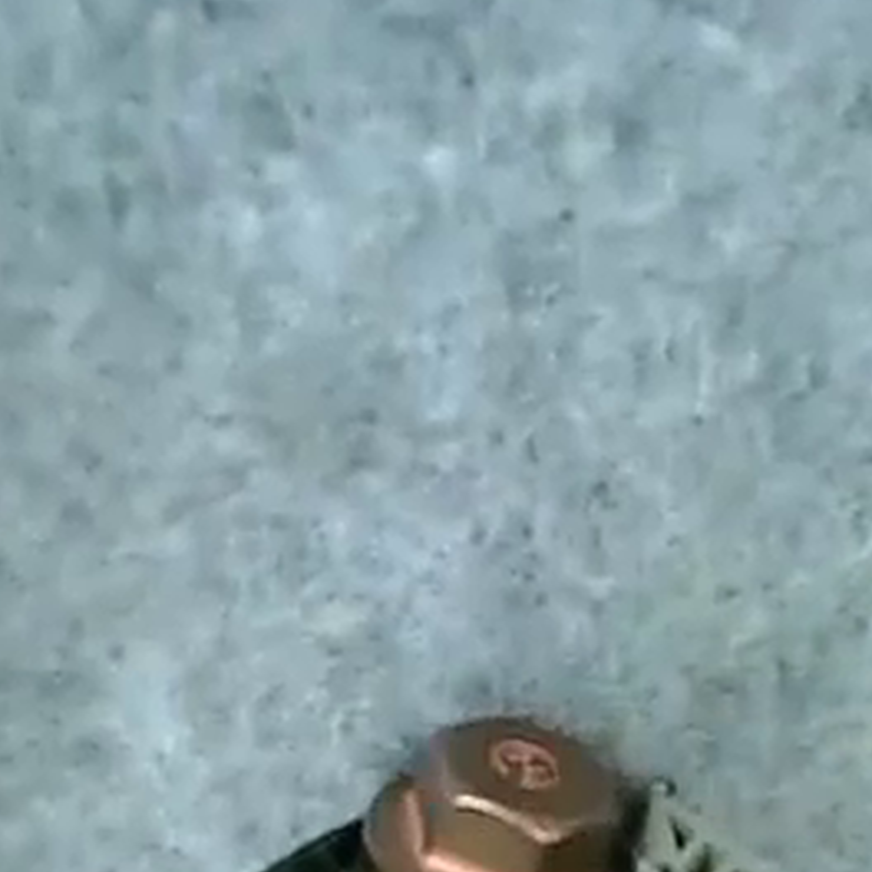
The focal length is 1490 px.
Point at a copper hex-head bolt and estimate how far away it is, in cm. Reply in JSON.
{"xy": [497, 834], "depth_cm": 11.0}
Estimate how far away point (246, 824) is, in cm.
11.9
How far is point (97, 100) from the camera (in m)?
0.094
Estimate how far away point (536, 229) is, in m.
0.099
